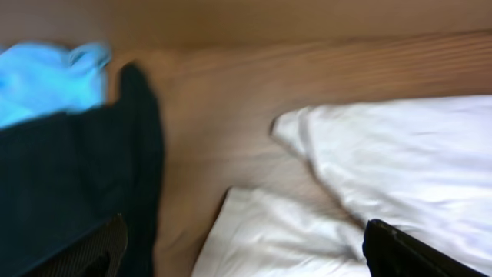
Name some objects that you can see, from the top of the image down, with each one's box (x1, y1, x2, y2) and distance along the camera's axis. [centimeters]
- light blue cloth: [0, 42, 111, 128], 30.8 cm
- black cloth: [0, 65, 164, 276], 30.4 cm
- white cloth: [273, 96, 492, 275], 35.3 cm
- white cloth: [192, 188, 371, 277], 33.0 cm

